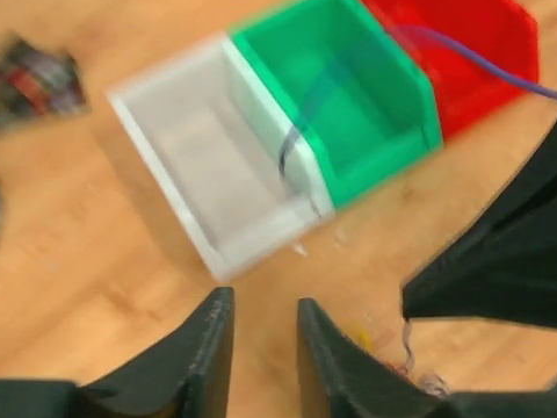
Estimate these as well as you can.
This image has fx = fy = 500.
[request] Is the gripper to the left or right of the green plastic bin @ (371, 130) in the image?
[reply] left
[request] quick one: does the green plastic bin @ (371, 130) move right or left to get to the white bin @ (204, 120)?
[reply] left
